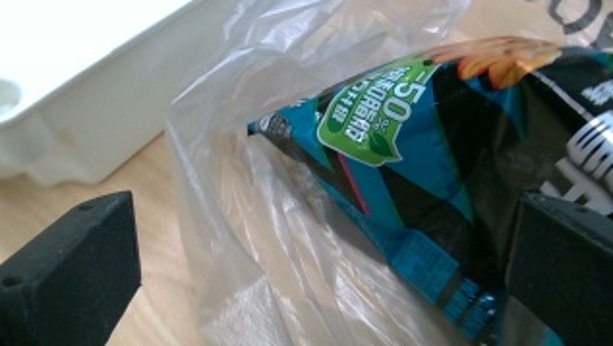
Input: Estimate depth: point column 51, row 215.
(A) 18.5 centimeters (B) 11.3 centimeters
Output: A
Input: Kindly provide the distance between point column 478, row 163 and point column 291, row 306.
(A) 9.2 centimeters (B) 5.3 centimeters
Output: A
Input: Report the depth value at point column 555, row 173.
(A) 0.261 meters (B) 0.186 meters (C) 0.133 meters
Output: C
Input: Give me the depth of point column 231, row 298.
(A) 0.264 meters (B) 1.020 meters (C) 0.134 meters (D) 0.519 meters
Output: C
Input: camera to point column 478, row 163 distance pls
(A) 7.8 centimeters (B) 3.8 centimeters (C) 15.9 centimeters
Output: C
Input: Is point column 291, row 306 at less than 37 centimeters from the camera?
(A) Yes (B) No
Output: A
